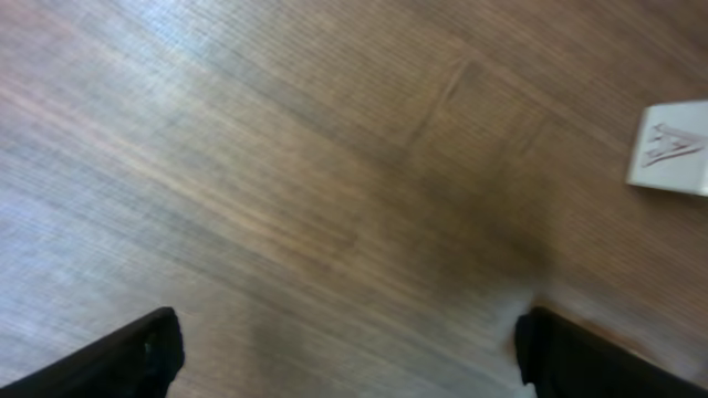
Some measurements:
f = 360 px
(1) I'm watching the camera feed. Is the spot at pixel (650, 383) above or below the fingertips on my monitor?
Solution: below
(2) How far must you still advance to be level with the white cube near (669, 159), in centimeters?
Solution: 4.8
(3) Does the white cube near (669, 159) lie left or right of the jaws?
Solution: right
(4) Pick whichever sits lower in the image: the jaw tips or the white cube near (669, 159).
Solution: the jaw tips
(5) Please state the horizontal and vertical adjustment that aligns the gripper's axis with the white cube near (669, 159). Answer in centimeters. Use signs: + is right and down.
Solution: 11.2, -3.0
